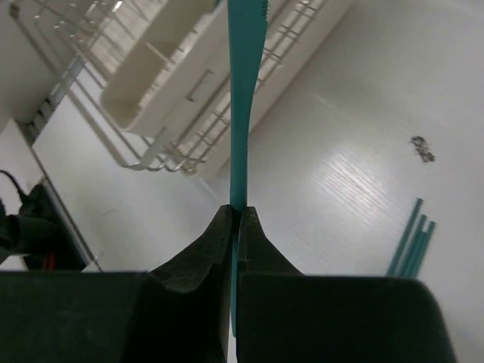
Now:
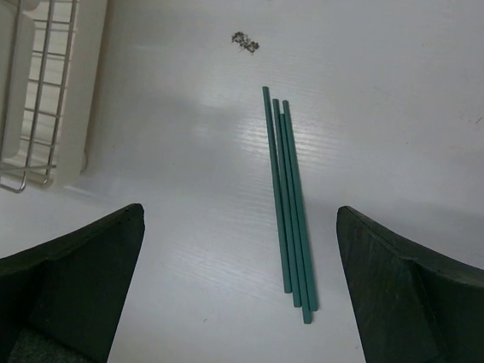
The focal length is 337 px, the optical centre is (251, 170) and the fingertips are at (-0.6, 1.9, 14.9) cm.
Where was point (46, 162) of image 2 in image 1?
[199, 157]
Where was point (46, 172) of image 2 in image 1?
[194, 163]
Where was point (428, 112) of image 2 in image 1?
out of view
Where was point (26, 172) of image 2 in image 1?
[184, 160]
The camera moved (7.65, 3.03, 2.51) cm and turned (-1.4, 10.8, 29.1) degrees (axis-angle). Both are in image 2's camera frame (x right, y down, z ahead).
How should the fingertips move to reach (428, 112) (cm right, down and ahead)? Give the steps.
Same point in image 1: out of view, so can't triangulate
Depth by eye ≈ 26.2 cm
Right of the camera = (x - centre x) · depth / focal length = (428 - 251) · 26.2 / 337 = 13.8 cm
Down from the camera = (y - centre y) · depth / focal length = (112 - 170) · 26.2 / 337 = -4.5 cm
From the fingertips = (right, down, depth) - fingertips = (13.8, -4.5, 26.2) - (-0.6, 1.9, 14.9) = (14.4, -6.4, 11.3) cm
If I closed now, would that point be between the fingertips? no
